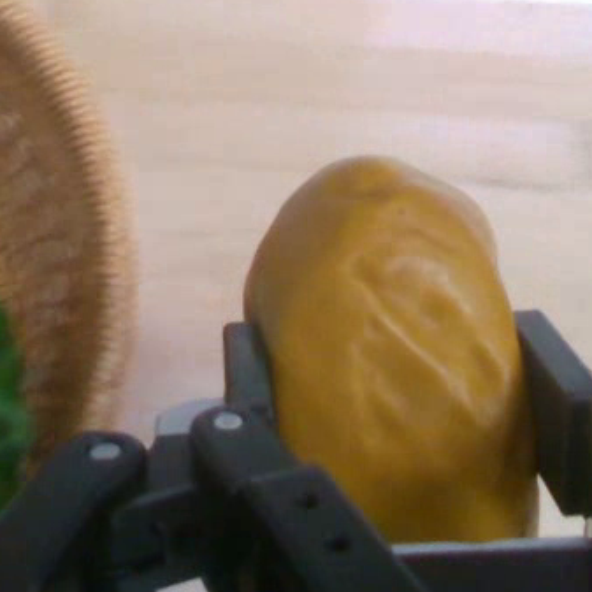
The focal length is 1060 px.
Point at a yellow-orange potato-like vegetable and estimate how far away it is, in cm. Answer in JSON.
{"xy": [376, 301], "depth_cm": 16.1}
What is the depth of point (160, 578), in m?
0.135
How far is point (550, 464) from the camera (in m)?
0.158
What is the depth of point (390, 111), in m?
0.386
